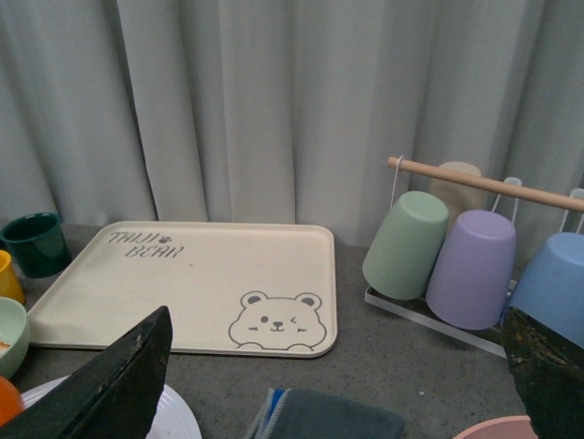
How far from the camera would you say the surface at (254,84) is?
That's 52.5cm.
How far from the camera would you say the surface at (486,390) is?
That's 40.1cm.
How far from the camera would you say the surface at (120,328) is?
That's 48.0cm.
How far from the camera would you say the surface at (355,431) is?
That's 34.9cm.
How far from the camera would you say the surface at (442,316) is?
That's 41.3cm.
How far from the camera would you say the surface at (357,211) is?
That's 60.8cm.
